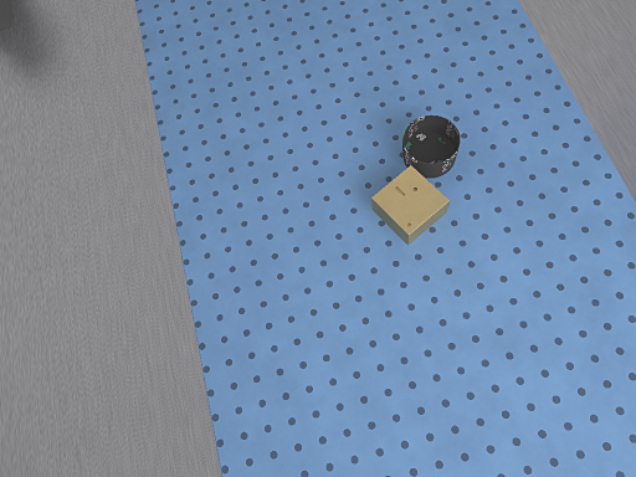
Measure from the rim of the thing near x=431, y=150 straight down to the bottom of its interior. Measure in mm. 44
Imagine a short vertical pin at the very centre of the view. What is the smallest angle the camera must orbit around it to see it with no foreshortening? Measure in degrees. 67
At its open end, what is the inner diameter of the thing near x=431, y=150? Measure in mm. 83
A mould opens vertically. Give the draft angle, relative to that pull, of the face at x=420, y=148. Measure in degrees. 90
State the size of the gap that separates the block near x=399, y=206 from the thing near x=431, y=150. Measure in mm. 8
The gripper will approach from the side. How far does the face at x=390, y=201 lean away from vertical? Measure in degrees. 90
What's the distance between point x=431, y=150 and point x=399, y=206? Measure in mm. 132
